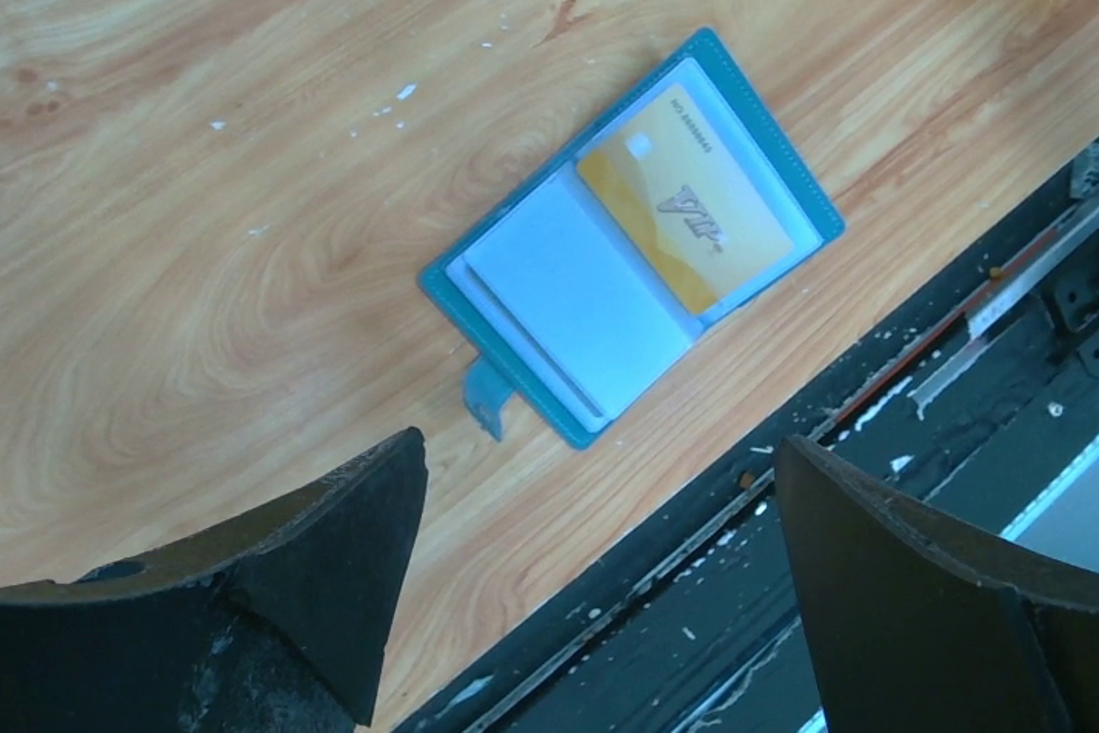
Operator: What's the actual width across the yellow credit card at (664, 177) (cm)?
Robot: Just about 5.3 cm.
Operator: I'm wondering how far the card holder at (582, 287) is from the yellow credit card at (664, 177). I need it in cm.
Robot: ~5.6 cm
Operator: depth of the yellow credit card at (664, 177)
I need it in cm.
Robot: 27.6 cm or so.
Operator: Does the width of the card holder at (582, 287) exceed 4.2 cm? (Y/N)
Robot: Y.
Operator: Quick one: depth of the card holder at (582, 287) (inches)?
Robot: Roughly 11.1 in from the viewpoint.
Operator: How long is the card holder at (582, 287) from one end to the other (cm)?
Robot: Roughly 16.9 cm at its longest.
